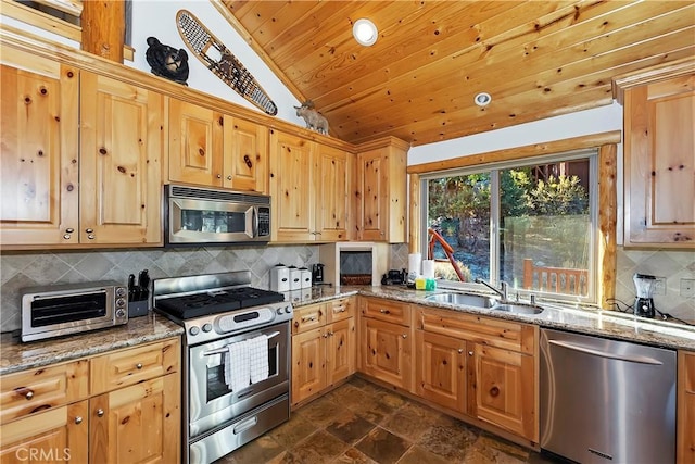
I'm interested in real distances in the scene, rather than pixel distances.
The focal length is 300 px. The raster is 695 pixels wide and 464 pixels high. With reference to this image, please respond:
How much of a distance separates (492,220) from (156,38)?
327 centimetres

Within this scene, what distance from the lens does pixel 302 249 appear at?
3355 millimetres

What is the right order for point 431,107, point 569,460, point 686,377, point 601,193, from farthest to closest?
1. point 431,107
2. point 601,193
3. point 569,460
4. point 686,377

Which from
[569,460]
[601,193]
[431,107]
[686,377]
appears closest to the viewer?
[686,377]

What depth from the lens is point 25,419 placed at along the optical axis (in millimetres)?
1343

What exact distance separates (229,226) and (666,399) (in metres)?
2.86

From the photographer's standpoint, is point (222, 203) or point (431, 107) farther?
point (431, 107)

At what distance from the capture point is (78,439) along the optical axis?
1.47 m

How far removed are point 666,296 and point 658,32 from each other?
67.3 inches

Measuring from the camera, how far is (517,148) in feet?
8.87

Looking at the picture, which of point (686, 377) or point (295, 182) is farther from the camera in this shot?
point (295, 182)

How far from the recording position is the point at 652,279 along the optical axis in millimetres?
2059

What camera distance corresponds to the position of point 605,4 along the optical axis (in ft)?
5.80

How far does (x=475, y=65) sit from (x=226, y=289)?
8.97 ft

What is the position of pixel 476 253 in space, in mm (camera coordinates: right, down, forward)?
(1333, 225, 3117)

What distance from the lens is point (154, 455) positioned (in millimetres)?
1707

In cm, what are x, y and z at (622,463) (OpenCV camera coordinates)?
(159, 134, 174)

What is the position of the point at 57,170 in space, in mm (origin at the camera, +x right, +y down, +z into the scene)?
(-1564, -333, 1620)

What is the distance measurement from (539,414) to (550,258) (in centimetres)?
129

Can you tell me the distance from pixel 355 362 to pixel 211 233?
75.4 inches

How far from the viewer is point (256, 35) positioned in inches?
111

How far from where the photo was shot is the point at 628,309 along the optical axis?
2217 millimetres

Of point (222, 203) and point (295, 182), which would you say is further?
point (295, 182)
